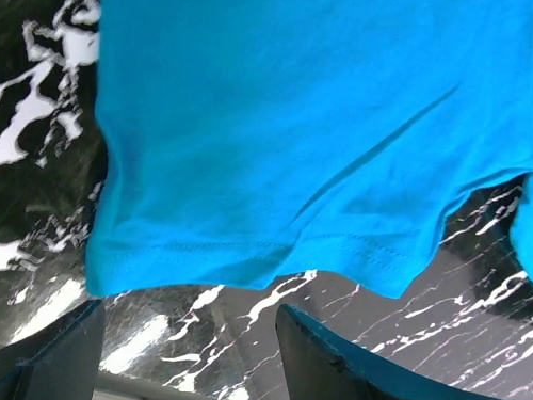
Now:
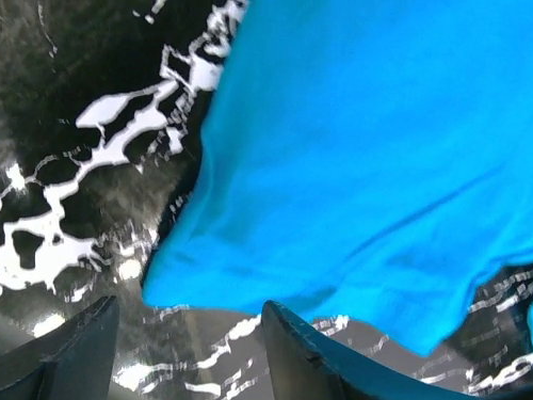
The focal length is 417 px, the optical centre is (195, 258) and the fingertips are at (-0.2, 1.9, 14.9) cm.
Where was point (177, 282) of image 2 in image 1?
[118, 269]
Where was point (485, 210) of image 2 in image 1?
[444, 138]
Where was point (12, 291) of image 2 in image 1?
out of view
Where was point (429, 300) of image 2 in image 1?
[394, 243]
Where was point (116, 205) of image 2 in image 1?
[29, 203]
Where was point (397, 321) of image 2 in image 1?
[364, 269]
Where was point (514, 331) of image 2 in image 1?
[499, 252]
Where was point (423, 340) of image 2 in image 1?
[394, 285]
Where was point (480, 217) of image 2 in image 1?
[439, 146]
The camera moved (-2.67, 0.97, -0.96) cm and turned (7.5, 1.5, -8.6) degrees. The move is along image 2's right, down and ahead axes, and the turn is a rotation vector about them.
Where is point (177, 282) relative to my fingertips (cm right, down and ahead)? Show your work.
In image 1: (118, 269)
Lens distortion: small
Without the rotation = (118, 269) rotated by (-7.5, -1.5, 8.6) degrees = (101, 311)
Shift in x = 101 - 177 = -76 px
Pixels from centre = 101 - 195 = -94 px
Depth = (focal length * move right - pixels from centre * move ahead) / shift = (417 * (-2.67) - (-94) * (-0.96)) / (-76) = (-1113.39 - 90.24) / (-76) = -1203.63 / (-76) = 15.8 cm
Right of the camera = (x - centre x) * depth / focal length = (177 - 195) * 15.8 / 417 = -0.7 cm
Down from the camera = (y - centre y) * depth / focal length = (282 - 258) * 15.8 / 417 = 0.9 cm
From the fingertips = (right, down, depth) - fingertips = (-0.7, 0.9, 15.8) - (-0.2, 1.9, 14.9) = (-0.5, -1.0, 0.9) cm
Between the fingers? maybe
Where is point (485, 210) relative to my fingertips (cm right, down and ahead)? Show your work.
In image 1: (444, 138)
Lens distortion: small
Without the rotation = (444, 138) rotated by (-7.5, -1.5, 8.6) degrees = (435, 232)
Shift in x = 435 - 485 = -50 px
Pixels from centre = 435 - 195 = 240 px
Depth = (focal length * move right - pixels from centre * move ahead) / shift = (417 * (-2.67) - 240 * (-0.96)) / (-50) = (-1113.39 - (-230.4)) / (-50) = -882.99 / (-50) = 17.7 cm
Right of the camera ≈ 12.5 cm
Down from the camera ≈ -2.1 cm
From the fingertips = (right, down, depth) - fingertips = (12.5, -2.1, 17.7) - (-0.2, 1.9, 14.9) = (12.7, -4.0, 2.8) cm
Between the fingers? no
